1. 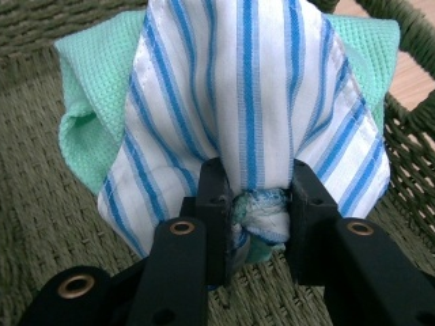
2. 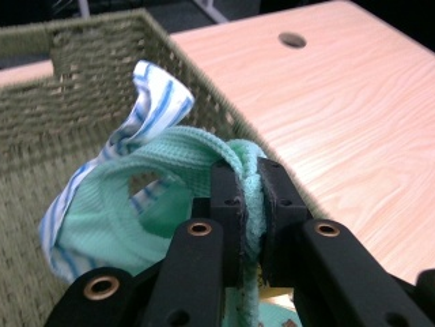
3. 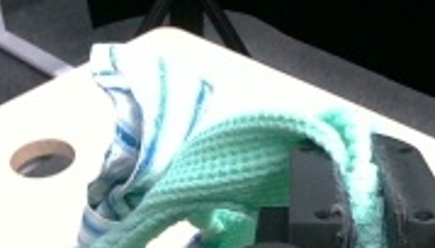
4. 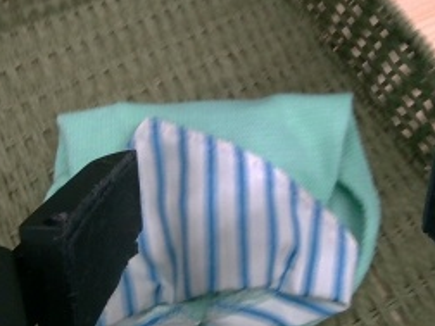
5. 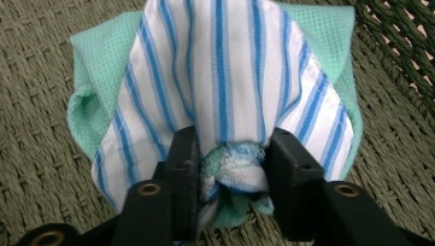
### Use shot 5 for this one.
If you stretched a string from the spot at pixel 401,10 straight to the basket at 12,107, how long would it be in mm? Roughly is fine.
approx 237 mm

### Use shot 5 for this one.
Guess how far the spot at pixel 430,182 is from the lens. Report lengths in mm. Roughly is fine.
159 mm from the camera.

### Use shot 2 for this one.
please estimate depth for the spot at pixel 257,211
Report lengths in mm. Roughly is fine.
Estimated at 90 mm.

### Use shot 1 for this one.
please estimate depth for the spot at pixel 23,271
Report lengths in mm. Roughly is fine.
Approximately 198 mm.

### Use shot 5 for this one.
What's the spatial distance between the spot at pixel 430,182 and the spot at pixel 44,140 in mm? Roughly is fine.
That's roughly 233 mm.

